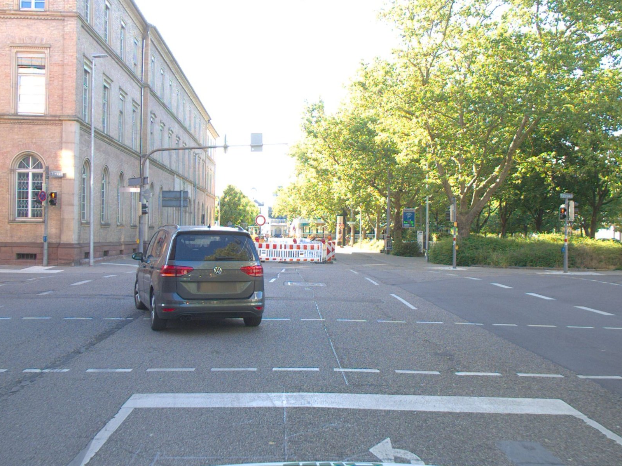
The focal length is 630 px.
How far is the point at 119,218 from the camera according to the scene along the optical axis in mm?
34644

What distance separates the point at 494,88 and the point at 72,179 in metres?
18.6

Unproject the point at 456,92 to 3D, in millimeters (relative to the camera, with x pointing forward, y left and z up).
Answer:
(34469, -7939, 7349)

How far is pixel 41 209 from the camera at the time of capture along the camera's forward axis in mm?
29223

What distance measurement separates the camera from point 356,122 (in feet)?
161

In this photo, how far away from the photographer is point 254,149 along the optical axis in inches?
1193

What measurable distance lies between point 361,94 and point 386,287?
19494mm

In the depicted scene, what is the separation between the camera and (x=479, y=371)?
282 inches

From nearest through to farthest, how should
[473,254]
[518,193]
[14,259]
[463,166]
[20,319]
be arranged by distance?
[20,319] < [14,259] < [473,254] < [463,166] < [518,193]

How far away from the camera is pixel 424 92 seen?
31.2m

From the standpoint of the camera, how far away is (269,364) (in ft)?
24.0

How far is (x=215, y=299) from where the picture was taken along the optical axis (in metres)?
9.17

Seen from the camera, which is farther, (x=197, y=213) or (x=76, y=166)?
(x=197, y=213)

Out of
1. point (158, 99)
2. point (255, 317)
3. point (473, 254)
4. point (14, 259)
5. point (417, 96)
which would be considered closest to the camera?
point (255, 317)

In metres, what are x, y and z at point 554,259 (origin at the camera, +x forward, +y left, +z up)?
(30.85, -11.86, -1.26)

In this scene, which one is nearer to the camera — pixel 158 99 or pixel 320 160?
pixel 158 99

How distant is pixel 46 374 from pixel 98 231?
79.7ft

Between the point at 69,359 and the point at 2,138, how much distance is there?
71.0 ft

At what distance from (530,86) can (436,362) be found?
888 inches

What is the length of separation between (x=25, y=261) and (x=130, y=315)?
16924 millimetres

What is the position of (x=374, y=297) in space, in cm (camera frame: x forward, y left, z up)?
(1516, -153, -148)

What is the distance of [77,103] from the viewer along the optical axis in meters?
26.4

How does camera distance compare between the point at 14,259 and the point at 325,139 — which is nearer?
the point at 14,259
